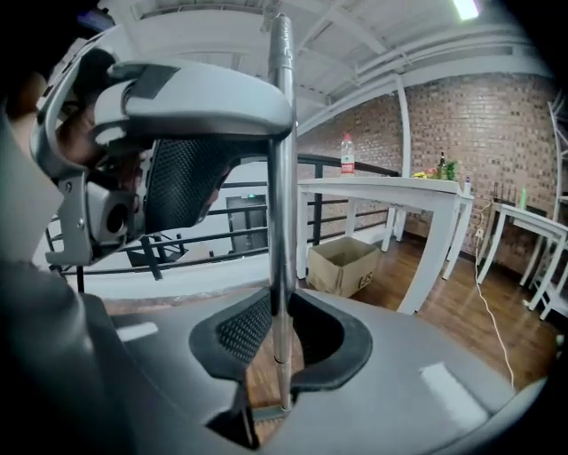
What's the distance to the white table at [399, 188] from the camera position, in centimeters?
29.0
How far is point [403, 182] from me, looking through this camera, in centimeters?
26.9
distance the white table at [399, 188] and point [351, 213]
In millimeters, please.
787
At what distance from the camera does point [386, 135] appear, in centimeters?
158.6
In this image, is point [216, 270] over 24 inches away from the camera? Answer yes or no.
yes
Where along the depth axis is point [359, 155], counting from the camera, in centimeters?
214.0
